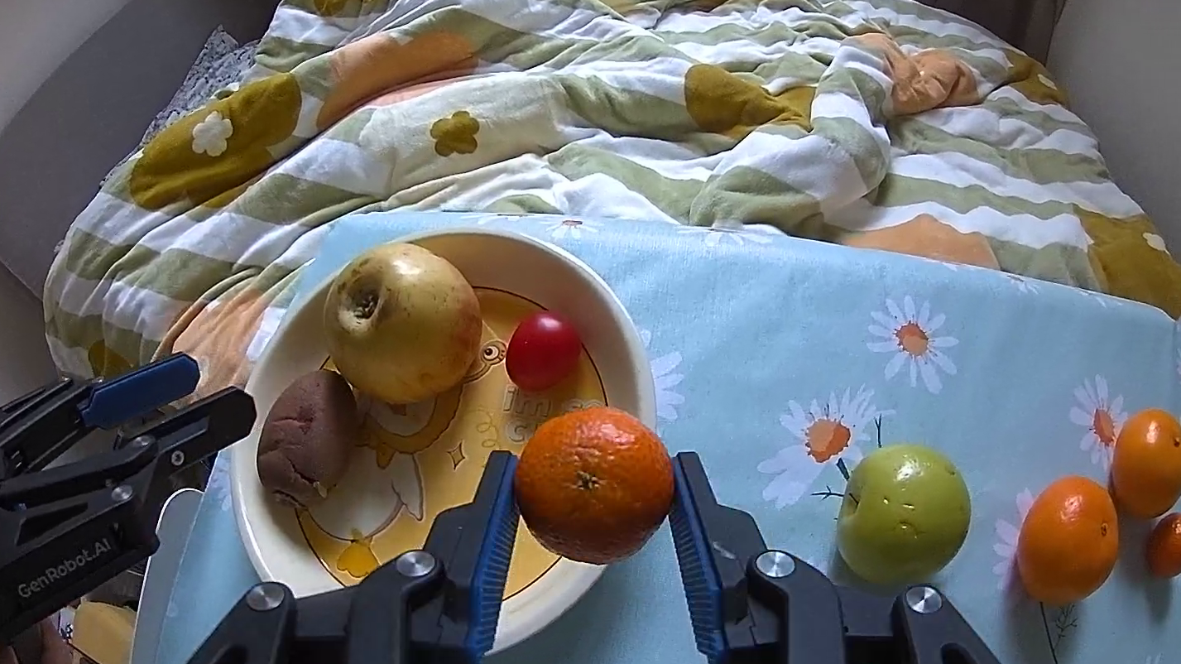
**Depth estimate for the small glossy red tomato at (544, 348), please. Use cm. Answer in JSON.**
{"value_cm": 21}

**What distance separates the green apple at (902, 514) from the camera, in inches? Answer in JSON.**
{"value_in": 5}

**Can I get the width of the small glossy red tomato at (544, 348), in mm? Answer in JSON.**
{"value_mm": 31}

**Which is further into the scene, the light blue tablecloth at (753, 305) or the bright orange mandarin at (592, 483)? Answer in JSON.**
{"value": "light blue tablecloth"}

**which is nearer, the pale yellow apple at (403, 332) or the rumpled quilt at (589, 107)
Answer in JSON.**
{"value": "pale yellow apple"}

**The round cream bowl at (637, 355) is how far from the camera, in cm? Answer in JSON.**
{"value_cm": 20}

